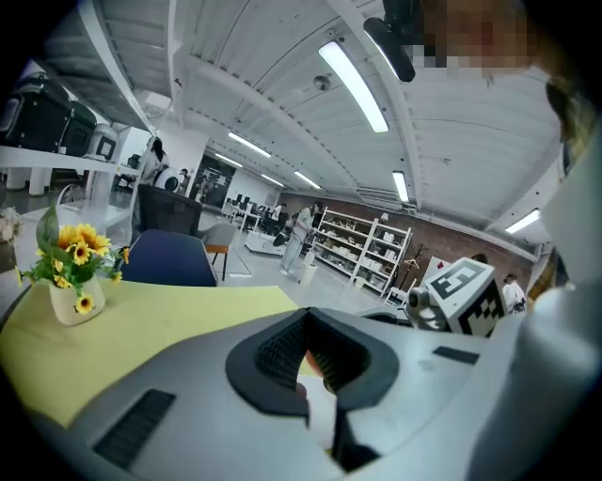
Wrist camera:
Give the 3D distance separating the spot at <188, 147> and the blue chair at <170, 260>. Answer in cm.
About 527 centimeters.
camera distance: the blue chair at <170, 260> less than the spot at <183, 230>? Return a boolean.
True
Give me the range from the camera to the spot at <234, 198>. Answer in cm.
About 473 centimeters.
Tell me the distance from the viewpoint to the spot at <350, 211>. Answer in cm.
About 478 centimeters.
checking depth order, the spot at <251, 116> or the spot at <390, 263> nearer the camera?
The spot at <251, 116>.
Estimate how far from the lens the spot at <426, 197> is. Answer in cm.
About 286 centimeters.
